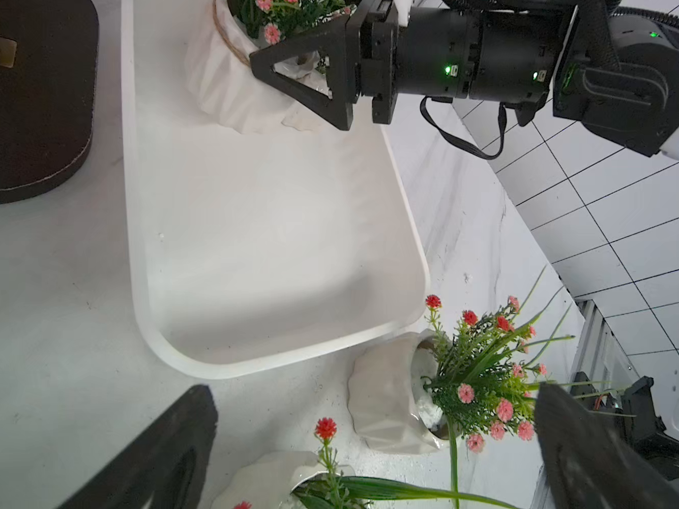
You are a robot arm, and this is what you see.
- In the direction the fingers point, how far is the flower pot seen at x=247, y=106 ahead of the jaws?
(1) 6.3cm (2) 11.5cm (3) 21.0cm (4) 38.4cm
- (3) 21.0cm
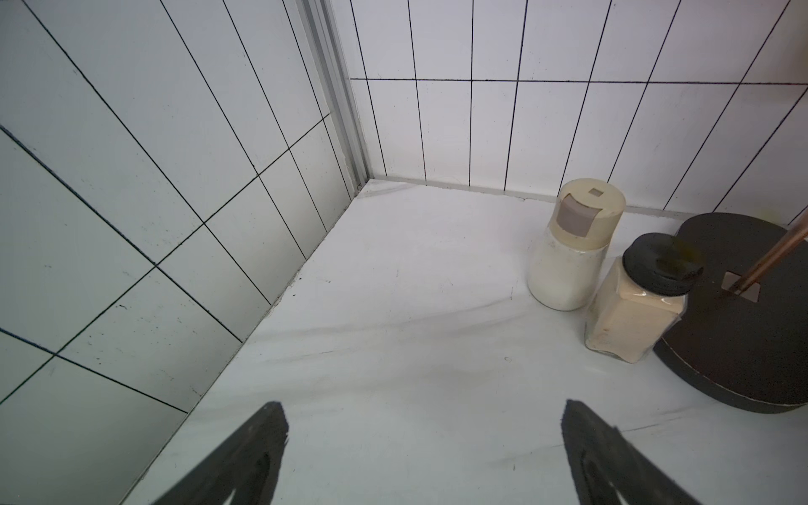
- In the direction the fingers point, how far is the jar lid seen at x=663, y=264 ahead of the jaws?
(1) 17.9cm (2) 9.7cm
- (2) 9.7cm
